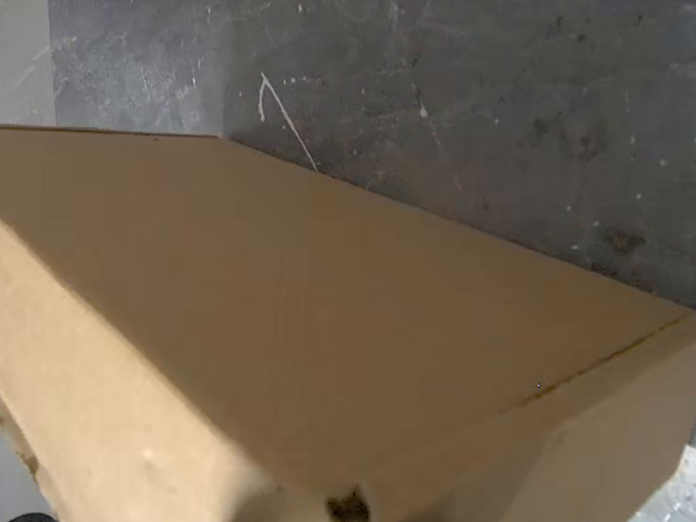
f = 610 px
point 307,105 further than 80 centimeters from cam no
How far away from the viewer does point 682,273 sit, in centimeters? That's 20.2 centimeters.
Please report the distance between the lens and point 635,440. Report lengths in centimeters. 16.1 centimeters from the camera.
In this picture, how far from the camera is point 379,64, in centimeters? Point 379,64 sits about 27.5 centimeters away.
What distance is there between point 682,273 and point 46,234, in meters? Best guess: 0.192 meters.
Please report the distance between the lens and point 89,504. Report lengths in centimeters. The depth is 13.2 centimeters.
